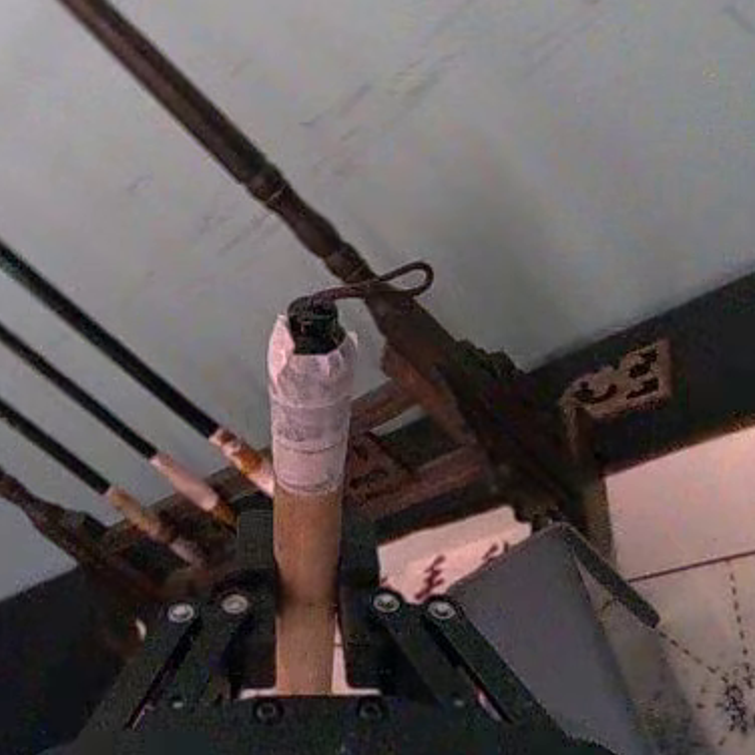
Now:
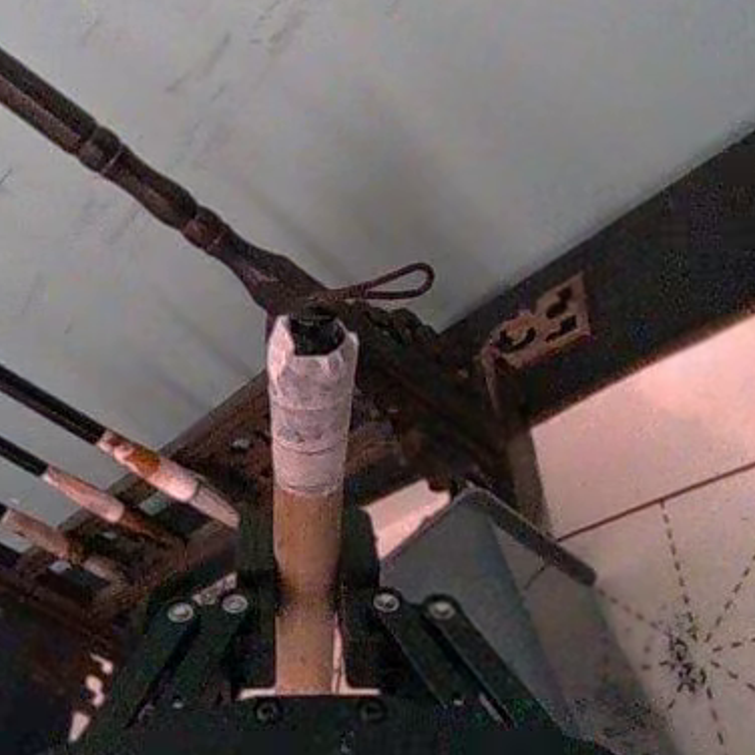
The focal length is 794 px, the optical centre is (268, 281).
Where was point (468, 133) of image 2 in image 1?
[576, 197]
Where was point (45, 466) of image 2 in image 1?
[154, 451]
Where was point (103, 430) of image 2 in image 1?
[215, 426]
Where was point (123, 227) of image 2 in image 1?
[238, 240]
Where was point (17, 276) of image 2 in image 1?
[131, 272]
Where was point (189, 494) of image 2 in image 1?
hidden
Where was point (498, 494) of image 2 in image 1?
[581, 533]
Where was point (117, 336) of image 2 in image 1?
[213, 339]
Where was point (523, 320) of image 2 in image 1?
[605, 375]
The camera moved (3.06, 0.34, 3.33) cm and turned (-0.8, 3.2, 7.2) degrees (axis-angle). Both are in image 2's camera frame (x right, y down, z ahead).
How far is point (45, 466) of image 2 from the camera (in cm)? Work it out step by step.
Match in image 1: (154, 451)
Lens distortion: small
Corrected for the turn = (154, 451) rotated by (0.8, -3.2, -7.2) degrees = (131, 457)
Shift in x = 131 − 45 = 86 px
Pixels from centre = 131 − 268 = -137 px
Depth = (focal length × move right − pixels from centre × move ahead) / shift = (794 × 3.06 − (-137) × 3.33) / 86 = (2429.64 − (-456.21)) / 86 = 2885.85 / 86 = 33.6 cm
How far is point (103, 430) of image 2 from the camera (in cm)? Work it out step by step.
Match in image 1: (215, 426)
Lens distortion: small
Corrected for the turn = (215, 426) rotated by (0.8, -3.2, -7.2) degrees = (189, 424)
Shift in x = 189 − 103 = 86 px
Pixels from centre = 189 − 268 = -79 px
Depth = (focal length × move right − pixels from centre × move ahead) / shift = (794 × 3.06 − (-79) × 3.33) / 86 = (2429.64 − (-263.07)) / 86 = 2692.71 / 86 = 31.3 cm
